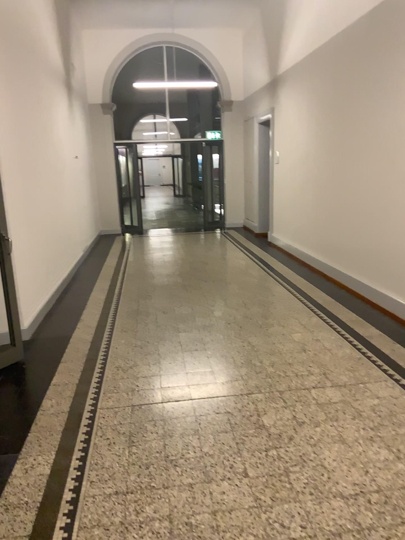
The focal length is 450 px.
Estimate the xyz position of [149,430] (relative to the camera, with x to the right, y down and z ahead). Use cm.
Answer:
(-31, 99, 265)

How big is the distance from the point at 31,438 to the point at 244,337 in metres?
2.00

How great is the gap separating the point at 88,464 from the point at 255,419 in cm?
100

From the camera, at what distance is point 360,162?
4.80 meters

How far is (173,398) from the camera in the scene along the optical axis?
3.00 meters

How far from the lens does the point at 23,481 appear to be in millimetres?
2232

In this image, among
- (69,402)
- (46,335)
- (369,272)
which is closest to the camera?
(69,402)

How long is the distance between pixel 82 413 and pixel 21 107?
119 inches

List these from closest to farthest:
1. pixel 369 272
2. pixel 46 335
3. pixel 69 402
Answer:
pixel 69 402 → pixel 46 335 → pixel 369 272

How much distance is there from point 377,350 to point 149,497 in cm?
229

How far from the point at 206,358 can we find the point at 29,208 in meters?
2.34

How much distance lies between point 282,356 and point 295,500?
1.58 metres

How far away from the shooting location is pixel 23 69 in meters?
4.43

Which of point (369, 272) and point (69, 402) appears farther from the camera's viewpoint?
point (369, 272)

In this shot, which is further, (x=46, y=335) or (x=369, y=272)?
(x=369, y=272)

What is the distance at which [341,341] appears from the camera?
3824mm

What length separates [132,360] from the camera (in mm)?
3609

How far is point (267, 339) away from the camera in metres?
3.94

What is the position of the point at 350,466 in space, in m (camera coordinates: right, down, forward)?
(0.76, 1.03, 2.28)

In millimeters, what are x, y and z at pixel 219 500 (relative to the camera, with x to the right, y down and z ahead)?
(83, 1097, 2078)

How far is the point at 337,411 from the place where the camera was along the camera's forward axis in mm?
2777

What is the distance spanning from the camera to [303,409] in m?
2.81
